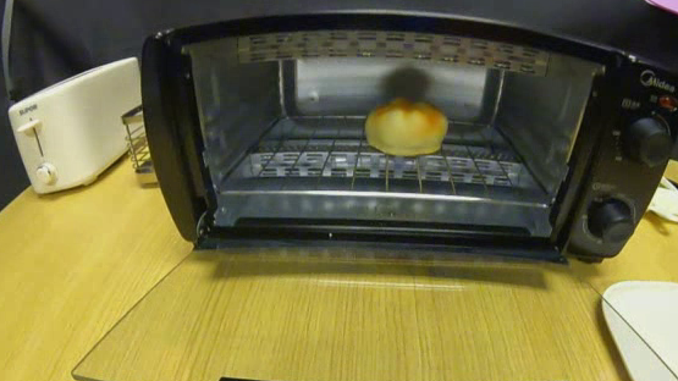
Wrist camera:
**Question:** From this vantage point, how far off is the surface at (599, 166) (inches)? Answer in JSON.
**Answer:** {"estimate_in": 8.0}

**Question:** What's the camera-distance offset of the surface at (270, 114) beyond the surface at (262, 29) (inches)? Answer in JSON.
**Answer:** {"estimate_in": 7.7}

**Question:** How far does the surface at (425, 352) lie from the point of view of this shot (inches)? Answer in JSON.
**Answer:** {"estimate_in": 7.8}

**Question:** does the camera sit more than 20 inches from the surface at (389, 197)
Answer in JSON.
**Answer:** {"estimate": false}

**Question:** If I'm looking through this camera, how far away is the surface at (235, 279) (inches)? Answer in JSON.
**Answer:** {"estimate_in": 10.5}

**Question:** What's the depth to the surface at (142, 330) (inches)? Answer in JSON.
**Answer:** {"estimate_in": 8.9}

